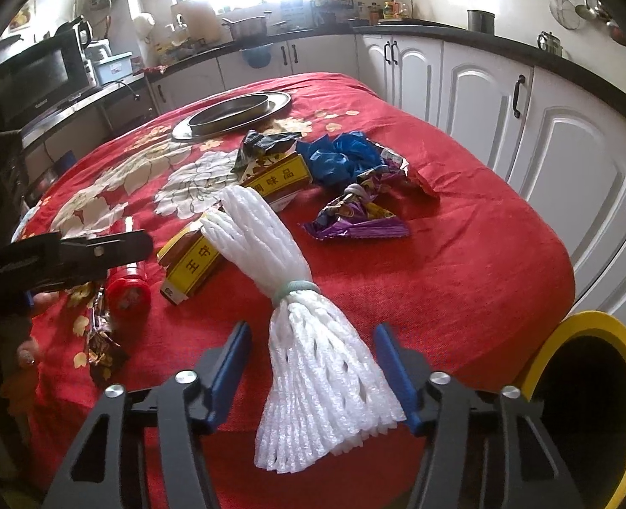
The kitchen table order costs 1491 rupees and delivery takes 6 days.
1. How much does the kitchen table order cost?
1491 rupees
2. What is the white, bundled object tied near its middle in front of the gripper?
It looks like a bundle of white foam or plastic mesh strands tied together with a band.
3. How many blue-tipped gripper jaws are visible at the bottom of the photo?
Two
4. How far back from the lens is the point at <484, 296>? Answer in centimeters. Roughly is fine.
12 centimeters
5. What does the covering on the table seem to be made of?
Fabric
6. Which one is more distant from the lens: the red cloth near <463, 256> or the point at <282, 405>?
the red cloth near <463, 256>
